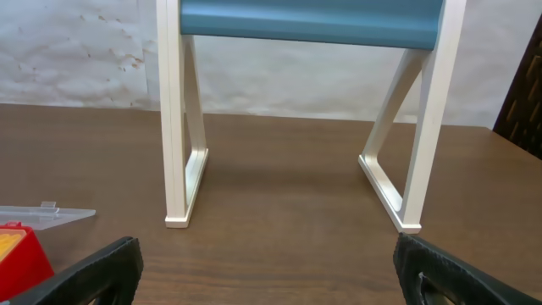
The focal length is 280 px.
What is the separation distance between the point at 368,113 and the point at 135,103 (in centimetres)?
52.6

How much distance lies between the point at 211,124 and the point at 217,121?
0.019 metres

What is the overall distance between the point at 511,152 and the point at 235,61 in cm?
59.1

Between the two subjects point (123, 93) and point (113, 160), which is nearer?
point (113, 160)

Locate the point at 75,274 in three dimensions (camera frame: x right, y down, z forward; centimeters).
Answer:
(-4.8, 3.0, 6.9)

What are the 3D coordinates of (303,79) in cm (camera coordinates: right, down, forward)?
(7.4, -16.2, 59.9)

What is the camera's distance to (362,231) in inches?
13.64

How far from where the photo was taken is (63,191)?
0.375 metres

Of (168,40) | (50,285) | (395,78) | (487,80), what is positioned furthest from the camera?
(487,80)

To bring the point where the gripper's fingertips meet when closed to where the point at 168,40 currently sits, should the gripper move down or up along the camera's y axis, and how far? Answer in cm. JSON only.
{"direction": "up", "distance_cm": 14.2}

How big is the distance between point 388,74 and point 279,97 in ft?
0.785

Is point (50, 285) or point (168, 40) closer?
point (50, 285)

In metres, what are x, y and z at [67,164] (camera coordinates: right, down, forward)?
(-0.314, 0.016, 0.428)

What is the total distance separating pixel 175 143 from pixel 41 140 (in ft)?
1.140

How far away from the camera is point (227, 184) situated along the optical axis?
0.412m

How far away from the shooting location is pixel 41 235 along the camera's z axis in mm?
312

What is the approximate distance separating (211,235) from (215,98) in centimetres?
36.4

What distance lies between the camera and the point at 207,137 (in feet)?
1.742

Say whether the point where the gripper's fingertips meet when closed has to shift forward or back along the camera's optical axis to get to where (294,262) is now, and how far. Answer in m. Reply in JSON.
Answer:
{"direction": "forward", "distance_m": 0.203}

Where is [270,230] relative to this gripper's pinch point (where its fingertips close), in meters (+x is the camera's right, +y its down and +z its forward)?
(0.001, 0.062, 0.241)

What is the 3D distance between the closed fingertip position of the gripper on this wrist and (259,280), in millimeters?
208

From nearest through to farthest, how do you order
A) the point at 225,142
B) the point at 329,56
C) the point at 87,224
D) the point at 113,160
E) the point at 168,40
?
the point at 168,40 → the point at 87,224 → the point at 113,160 → the point at 225,142 → the point at 329,56

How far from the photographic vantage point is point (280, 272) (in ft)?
0.956

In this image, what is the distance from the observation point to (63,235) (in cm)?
31.2

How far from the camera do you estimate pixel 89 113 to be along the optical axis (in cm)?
58.7

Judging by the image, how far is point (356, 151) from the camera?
1.709ft

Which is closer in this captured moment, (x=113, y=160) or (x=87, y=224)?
(x=87, y=224)
